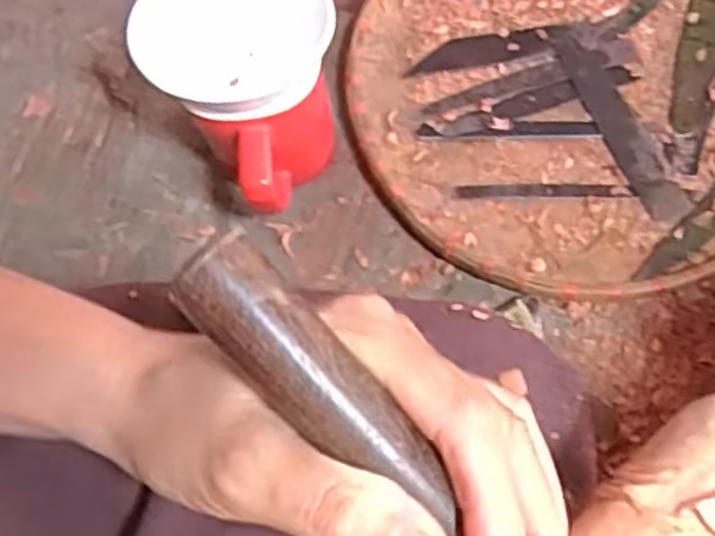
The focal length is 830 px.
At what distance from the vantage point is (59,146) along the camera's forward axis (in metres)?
0.542

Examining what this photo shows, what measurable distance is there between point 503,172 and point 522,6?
0.415 ft

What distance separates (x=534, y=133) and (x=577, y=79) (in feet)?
0.158

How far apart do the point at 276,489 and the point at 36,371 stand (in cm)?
9.6

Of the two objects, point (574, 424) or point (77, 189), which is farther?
point (77, 189)

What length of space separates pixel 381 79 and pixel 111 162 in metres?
0.174

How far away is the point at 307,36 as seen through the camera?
1.349 ft

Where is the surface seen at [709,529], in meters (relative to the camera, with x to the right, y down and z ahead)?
(0.100, 0.072, 0.240)

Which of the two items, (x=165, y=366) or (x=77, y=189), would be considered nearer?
(x=165, y=366)

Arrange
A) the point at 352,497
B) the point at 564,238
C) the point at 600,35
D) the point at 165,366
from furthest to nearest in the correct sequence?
the point at 600,35 → the point at 564,238 → the point at 165,366 → the point at 352,497

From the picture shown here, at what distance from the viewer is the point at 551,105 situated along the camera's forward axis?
0.501m

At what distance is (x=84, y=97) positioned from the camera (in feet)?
1.842

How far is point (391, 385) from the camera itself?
215 mm

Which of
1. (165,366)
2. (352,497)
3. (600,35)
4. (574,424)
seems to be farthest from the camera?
(600,35)

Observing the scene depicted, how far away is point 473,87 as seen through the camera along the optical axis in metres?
0.512

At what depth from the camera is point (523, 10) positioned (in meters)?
0.528

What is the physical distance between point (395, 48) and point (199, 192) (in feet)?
0.502

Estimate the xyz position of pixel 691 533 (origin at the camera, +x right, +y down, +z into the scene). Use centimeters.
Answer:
(9.5, 7.4, 24.2)

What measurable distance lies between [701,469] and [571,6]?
1.203ft

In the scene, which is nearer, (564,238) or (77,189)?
(564,238)

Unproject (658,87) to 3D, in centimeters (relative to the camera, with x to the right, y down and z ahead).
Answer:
(18.9, -11.3, 49.4)

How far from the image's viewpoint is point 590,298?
1.458 feet

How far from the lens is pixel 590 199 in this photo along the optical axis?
469 mm
